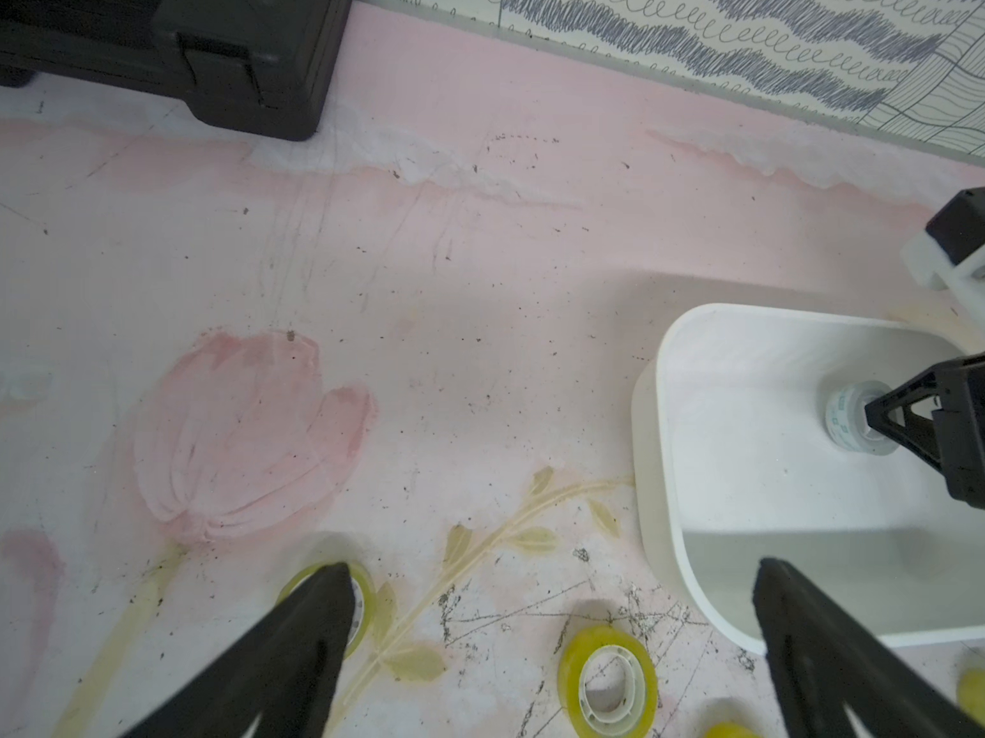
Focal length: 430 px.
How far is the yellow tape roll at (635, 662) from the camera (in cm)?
22.2
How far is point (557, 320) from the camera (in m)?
0.296
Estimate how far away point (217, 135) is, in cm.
28.3
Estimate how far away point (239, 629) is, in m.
0.201
